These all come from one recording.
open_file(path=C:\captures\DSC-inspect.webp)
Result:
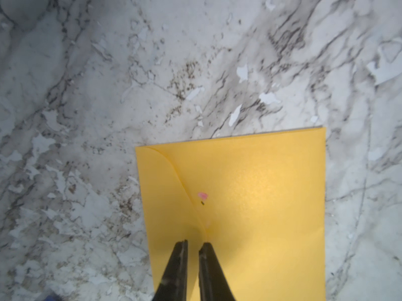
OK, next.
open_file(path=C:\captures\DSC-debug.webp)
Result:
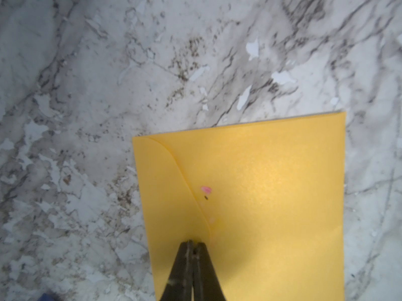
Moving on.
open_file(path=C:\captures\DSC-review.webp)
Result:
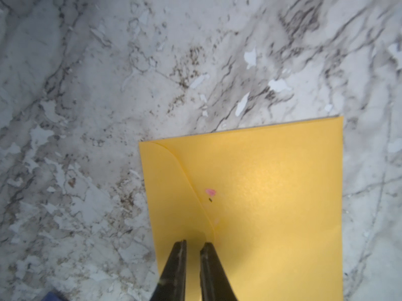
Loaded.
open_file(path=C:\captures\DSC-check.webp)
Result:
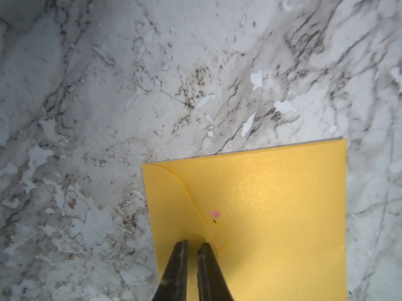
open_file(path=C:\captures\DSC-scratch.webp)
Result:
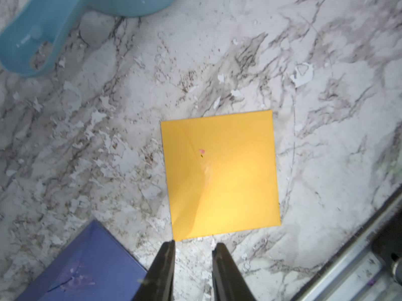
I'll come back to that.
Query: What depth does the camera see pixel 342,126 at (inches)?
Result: 7.1 in
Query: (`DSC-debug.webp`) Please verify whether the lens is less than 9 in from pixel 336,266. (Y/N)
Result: Y
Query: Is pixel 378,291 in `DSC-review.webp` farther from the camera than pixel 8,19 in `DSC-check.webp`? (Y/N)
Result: Y
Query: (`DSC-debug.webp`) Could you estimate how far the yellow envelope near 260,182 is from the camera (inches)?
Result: 3.5 in
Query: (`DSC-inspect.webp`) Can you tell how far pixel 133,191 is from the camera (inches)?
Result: 3.9 in
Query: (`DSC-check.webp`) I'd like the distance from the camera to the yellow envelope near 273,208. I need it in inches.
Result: 3.7 in
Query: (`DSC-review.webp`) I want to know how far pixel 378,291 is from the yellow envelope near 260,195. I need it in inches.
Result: 3.7 in
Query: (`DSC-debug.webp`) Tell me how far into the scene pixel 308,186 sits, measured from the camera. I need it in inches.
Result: 3.5 in
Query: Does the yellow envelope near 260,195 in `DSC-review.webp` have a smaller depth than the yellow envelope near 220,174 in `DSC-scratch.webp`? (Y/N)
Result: Y
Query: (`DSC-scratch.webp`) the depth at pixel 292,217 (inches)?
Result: 7.0 in
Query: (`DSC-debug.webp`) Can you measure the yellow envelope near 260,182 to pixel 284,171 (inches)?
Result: 0.5 in
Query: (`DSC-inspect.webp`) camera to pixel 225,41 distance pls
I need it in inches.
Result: 3.6 in
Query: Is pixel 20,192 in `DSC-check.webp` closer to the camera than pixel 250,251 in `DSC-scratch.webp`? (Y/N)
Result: Y
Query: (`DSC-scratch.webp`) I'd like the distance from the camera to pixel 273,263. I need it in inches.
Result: 7.0 in
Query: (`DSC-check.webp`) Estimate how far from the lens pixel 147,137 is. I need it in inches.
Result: 3.5 in
